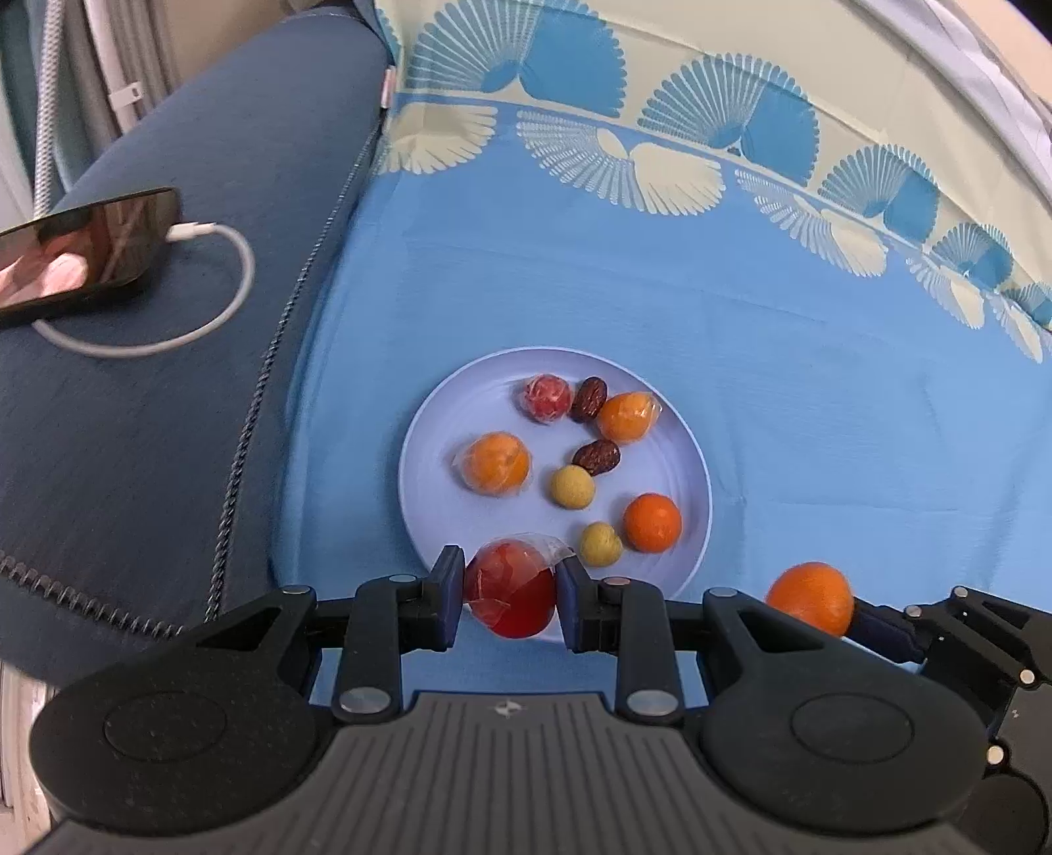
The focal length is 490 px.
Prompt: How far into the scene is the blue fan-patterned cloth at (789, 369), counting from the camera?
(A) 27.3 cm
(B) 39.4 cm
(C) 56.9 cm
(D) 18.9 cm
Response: (B) 39.4 cm

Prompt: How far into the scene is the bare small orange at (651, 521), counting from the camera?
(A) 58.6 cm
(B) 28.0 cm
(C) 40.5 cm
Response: (B) 28.0 cm

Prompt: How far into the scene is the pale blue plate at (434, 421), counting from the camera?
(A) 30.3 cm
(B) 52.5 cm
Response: (A) 30.3 cm

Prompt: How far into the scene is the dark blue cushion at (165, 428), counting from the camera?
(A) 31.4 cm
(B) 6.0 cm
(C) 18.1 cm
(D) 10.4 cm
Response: (C) 18.1 cm

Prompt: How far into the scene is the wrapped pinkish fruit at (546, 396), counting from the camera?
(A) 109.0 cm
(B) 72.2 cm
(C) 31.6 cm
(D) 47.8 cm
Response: (C) 31.6 cm

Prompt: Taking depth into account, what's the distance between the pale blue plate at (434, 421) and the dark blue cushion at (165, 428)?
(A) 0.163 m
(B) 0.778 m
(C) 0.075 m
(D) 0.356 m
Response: (A) 0.163 m

